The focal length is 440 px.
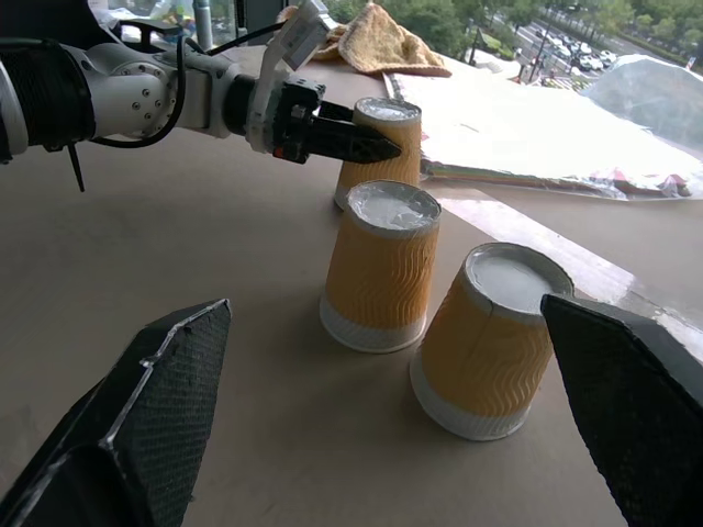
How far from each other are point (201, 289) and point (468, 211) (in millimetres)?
248

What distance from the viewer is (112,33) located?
30.1 centimetres

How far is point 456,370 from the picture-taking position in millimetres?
222

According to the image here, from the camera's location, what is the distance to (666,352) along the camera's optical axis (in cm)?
6.7

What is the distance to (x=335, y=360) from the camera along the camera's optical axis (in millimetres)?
254

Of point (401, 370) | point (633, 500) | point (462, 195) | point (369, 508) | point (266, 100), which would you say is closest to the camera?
point (633, 500)

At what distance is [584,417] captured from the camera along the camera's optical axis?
0.084 meters

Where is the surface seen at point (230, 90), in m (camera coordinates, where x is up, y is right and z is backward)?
(0.134, -0.090, -0.323)

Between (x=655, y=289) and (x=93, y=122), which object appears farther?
(x=655, y=289)

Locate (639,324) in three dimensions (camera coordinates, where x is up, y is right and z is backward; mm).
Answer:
(-10, 50, -73)

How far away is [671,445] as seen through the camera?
0.203 ft

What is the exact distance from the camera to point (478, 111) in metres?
0.565

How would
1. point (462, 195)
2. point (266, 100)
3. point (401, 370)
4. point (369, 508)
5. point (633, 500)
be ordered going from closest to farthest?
point (633, 500) < point (369, 508) < point (401, 370) < point (266, 100) < point (462, 195)

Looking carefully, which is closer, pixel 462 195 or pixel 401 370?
pixel 401 370

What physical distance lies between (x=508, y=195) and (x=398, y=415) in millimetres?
287

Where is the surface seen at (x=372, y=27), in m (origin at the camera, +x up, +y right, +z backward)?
(0.396, 0.040, -0.703)

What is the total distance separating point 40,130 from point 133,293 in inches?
4.49

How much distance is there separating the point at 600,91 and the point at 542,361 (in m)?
0.577

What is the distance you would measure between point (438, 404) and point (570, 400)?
0.149 meters

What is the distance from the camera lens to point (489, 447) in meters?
0.218

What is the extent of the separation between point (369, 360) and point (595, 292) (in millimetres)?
190

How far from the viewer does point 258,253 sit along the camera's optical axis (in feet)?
1.058
